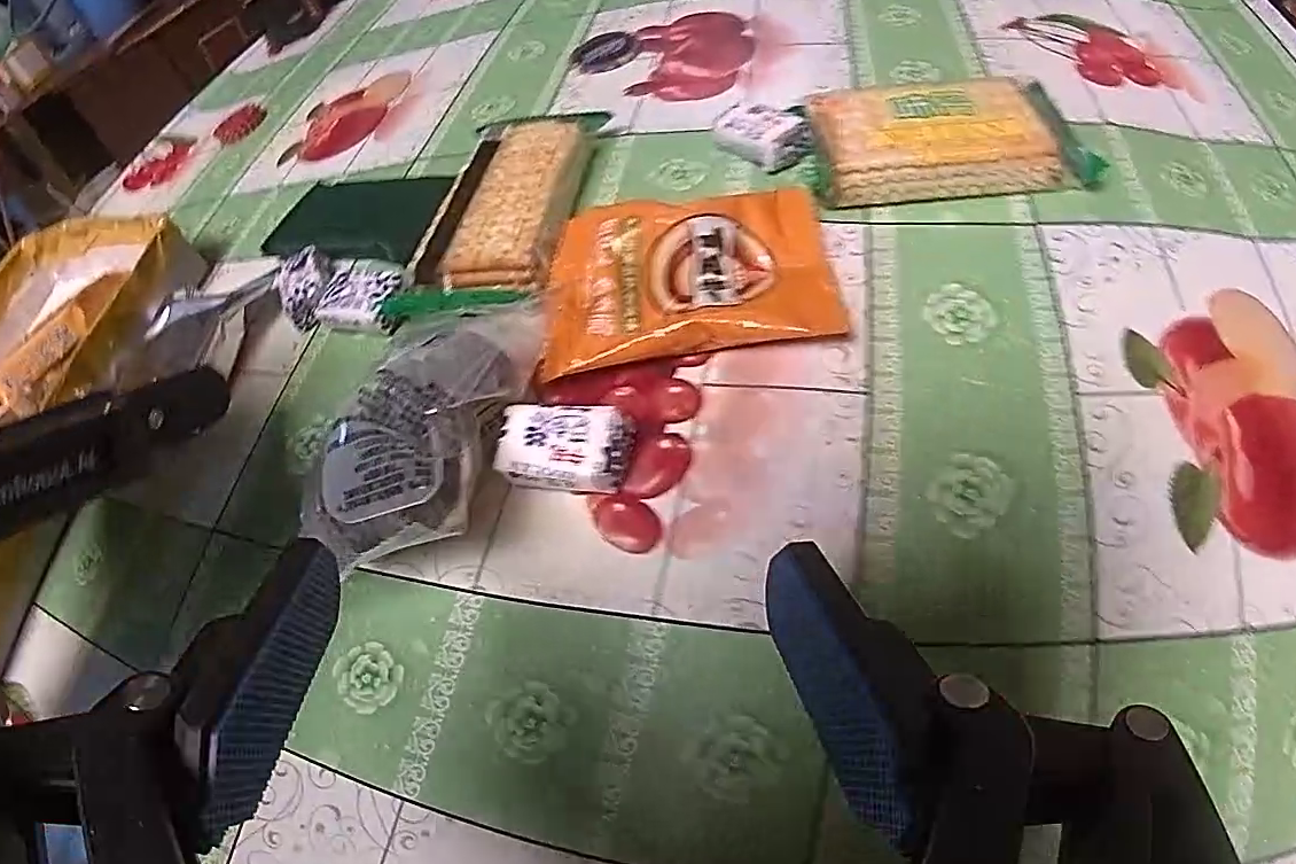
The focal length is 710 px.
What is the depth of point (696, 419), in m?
0.190
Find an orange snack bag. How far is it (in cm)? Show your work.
Location: (646, 280)
Edges: (547, 297), (824, 254)
Size in pixels = √((824 - 547)² + (297 - 254)²) = 280 px
Physical size ≈ 8.6 cm
Distance from the camera = focal length · physical size / size in pixels = 710 · 8.6 / 280 = 21.8 cm
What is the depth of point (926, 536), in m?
0.148
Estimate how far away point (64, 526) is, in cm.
25.6
